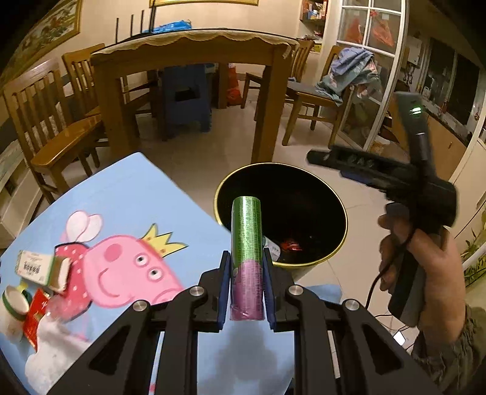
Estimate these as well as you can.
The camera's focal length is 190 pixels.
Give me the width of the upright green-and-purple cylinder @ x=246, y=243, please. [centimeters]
1.8 centimeters
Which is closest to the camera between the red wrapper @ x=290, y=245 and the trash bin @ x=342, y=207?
the trash bin
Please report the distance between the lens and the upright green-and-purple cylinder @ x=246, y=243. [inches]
4.3 inches
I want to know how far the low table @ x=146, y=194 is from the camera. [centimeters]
27.2 centimeters
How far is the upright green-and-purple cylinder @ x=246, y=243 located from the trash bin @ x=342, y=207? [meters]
0.291 meters
